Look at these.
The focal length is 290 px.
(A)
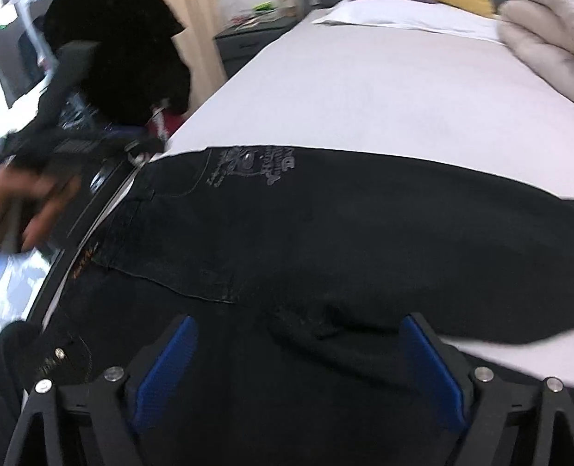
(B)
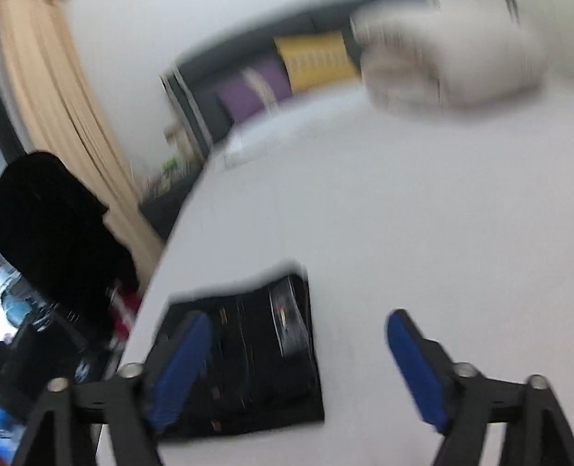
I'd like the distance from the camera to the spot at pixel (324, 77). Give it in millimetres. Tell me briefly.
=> Looks like 1529 millimeters.
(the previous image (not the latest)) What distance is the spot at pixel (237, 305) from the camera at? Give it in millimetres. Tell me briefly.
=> 197 millimeters from the camera.
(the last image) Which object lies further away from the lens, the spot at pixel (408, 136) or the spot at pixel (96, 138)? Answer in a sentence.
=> The spot at pixel (96, 138) is farther.
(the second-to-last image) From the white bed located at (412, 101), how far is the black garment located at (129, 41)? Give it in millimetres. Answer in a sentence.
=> That's roughly 1180 millimeters.
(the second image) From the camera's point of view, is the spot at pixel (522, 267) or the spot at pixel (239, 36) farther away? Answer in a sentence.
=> The more distant is the spot at pixel (239, 36).
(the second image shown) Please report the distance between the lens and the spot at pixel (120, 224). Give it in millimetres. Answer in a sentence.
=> The spot at pixel (120, 224) sits about 1655 millimeters away.
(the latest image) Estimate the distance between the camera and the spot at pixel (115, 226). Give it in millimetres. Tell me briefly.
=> Somewhere near 1597 millimeters.
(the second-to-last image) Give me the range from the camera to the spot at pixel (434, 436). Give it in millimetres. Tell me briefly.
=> Around 121 millimeters.
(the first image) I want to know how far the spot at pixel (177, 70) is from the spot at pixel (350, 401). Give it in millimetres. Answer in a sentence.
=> It's about 1474 millimeters.
